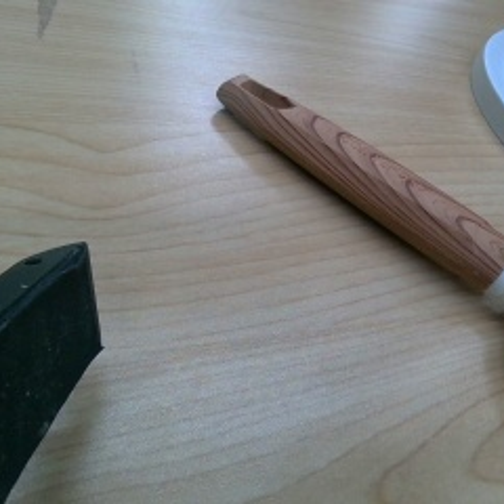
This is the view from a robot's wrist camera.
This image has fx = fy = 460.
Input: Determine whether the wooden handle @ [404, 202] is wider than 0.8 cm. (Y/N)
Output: Y
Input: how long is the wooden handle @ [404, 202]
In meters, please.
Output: 0.12 m
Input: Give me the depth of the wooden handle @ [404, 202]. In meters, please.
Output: 0.15 m
